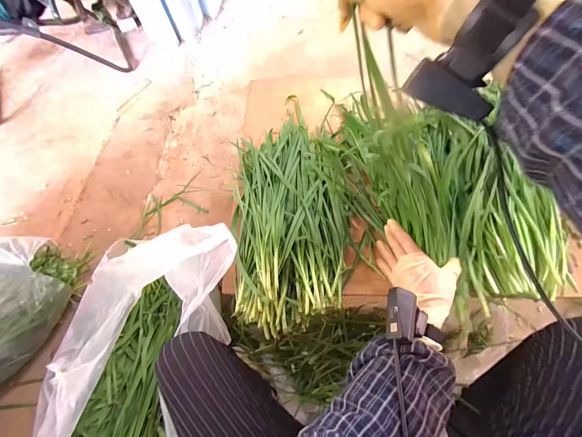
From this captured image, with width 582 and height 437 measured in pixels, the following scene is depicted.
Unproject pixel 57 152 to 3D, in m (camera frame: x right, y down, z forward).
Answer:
(-1.041, -0.297, 1.179)

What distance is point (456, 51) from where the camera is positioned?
0.203 metres

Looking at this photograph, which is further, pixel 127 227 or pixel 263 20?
pixel 263 20

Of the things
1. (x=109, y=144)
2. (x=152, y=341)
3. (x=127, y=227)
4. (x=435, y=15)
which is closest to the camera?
(x=435, y=15)

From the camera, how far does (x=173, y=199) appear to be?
3.475 ft

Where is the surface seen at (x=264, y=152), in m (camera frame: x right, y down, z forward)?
(-0.058, -0.144, 0.580)

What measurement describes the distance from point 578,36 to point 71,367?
33.65 inches

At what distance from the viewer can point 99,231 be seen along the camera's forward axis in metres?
0.976

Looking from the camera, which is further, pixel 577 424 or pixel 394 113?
pixel 577 424

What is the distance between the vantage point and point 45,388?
55.5 cm

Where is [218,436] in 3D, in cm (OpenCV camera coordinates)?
(-10.0, 30.1, 36.3)

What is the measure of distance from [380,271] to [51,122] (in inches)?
62.95

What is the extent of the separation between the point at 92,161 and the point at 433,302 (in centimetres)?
135.2

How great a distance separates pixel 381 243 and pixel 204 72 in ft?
4.390

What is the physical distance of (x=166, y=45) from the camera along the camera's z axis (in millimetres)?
1466

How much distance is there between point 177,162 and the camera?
114.3 cm

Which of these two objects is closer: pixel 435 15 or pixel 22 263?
pixel 435 15

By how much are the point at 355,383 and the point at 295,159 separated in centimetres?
41.4

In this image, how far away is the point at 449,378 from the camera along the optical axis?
310 mm

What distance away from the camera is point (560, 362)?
38.2cm

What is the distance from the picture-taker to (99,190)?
1062 millimetres

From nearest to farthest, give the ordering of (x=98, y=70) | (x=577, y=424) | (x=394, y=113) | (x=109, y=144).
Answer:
1. (x=394, y=113)
2. (x=577, y=424)
3. (x=109, y=144)
4. (x=98, y=70)

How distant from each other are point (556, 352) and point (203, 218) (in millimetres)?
997
